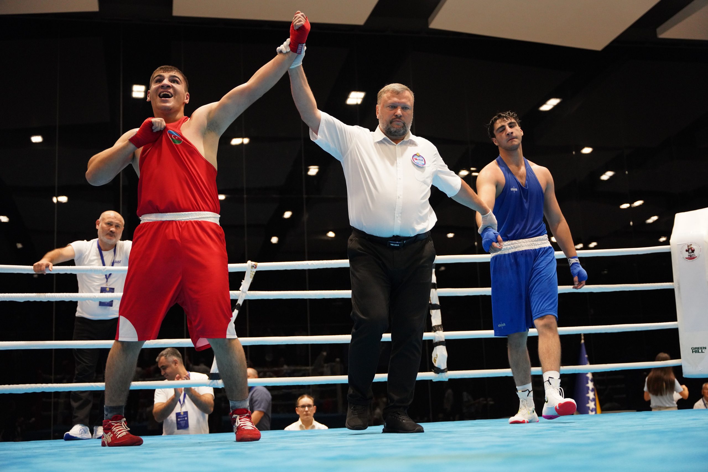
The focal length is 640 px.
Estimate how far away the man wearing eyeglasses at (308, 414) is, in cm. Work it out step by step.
Opposite edges: (284, 428), (327, 428)
True size: about 33.8 cm
Size in pixels = 327 - 284 = 43 px
Distance = focal length * true size / size in pixels = 640 * 33.8 / 43 = 503.1 cm
